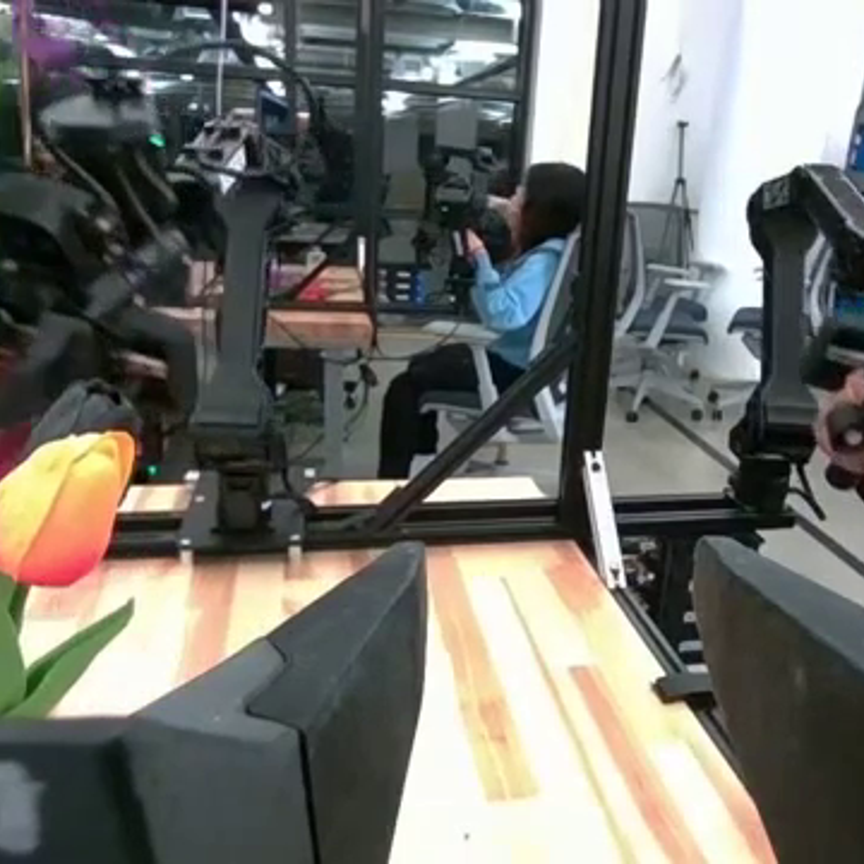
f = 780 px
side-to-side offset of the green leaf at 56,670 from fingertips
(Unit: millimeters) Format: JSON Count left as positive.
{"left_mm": 156}
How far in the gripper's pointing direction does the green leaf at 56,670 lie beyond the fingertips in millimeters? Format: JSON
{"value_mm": 116}
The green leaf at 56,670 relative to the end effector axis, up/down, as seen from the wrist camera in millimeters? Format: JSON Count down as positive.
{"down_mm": 103}
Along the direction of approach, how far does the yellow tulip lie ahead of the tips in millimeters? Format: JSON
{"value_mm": 88}
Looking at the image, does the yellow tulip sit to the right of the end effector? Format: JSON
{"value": false}
